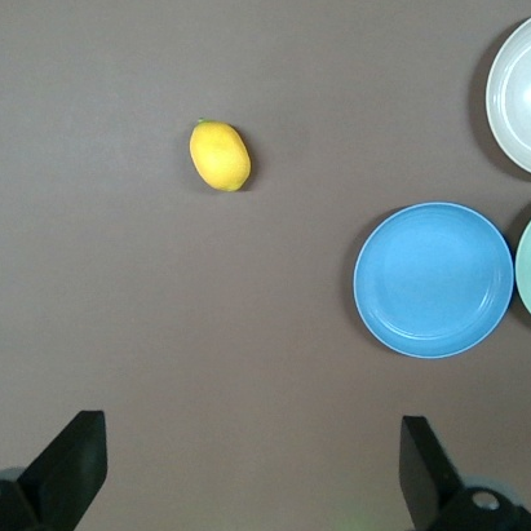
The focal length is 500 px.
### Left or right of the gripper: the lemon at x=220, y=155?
left

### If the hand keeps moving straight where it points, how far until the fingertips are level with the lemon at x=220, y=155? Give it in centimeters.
41.2

